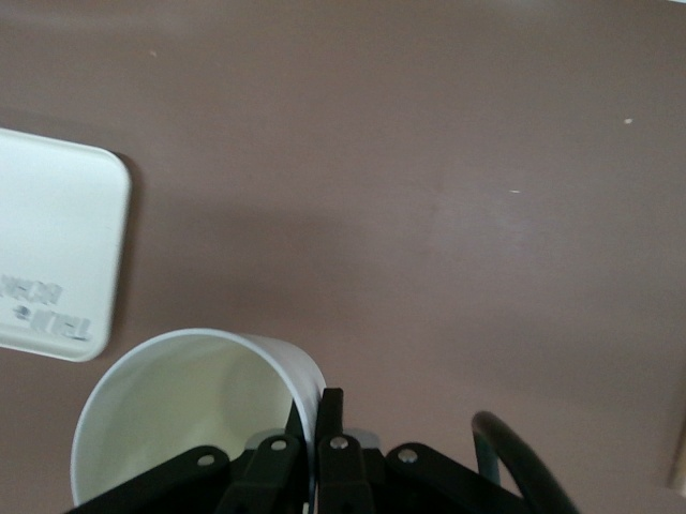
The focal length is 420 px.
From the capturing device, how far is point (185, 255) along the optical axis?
42.5cm

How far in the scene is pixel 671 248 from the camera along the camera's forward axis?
410 mm

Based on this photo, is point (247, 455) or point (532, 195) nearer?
point (247, 455)

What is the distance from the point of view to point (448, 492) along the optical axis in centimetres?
9.4

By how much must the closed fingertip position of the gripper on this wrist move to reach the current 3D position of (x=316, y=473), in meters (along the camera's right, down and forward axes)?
(0.002, 0.006, -0.037)

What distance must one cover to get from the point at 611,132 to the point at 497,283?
0.18m

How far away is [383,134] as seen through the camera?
16.08 inches

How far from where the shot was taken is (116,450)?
0.14 meters

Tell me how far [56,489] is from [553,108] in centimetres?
66.0

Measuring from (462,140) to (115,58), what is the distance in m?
0.35

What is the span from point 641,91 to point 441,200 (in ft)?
0.72

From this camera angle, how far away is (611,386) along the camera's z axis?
0.42m

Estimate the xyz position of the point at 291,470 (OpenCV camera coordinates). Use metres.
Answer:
(-0.014, 0.054, 0.105)

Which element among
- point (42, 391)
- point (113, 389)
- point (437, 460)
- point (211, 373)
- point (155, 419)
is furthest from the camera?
point (42, 391)

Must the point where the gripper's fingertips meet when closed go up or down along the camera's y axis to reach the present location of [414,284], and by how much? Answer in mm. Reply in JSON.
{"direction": "up", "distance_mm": 34}

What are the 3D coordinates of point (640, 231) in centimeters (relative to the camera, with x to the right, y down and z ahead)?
(29.4, -2.7, 40.9)

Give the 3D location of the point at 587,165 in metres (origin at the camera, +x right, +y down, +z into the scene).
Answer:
(0.239, -0.092, 0.405)

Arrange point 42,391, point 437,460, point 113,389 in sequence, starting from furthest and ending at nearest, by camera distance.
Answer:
point 42,391 → point 113,389 → point 437,460

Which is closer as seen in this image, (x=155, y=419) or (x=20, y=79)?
(x=155, y=419)

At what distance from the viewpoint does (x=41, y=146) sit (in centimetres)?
41.5

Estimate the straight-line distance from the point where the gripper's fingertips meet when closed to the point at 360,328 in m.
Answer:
0.26

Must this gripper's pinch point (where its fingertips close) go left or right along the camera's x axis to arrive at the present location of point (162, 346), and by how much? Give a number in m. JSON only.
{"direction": "left", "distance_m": 0.053}

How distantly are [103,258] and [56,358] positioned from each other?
12.3cm

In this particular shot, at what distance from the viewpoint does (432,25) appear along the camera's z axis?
39.8cm

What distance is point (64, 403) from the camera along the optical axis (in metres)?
0.44

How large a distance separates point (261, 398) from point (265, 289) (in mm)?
228

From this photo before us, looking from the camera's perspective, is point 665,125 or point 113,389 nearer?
point 113,389
